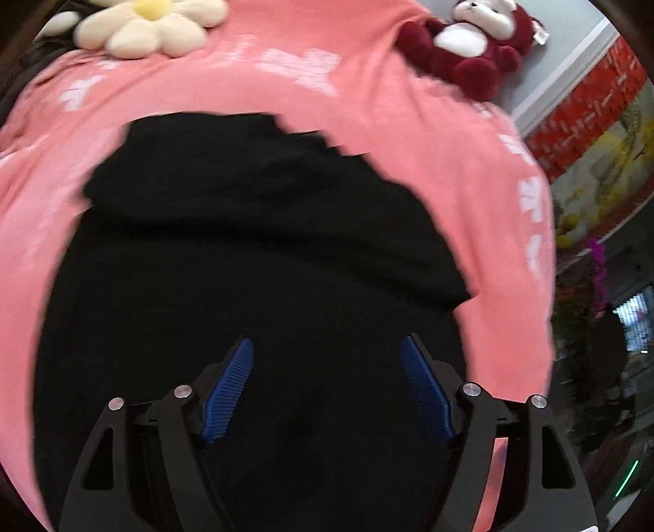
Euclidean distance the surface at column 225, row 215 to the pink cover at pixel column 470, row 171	51.0 centimeters.
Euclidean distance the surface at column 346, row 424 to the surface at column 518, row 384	34.2 centimeters.
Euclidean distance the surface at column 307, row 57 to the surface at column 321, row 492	88.3 centimeters.
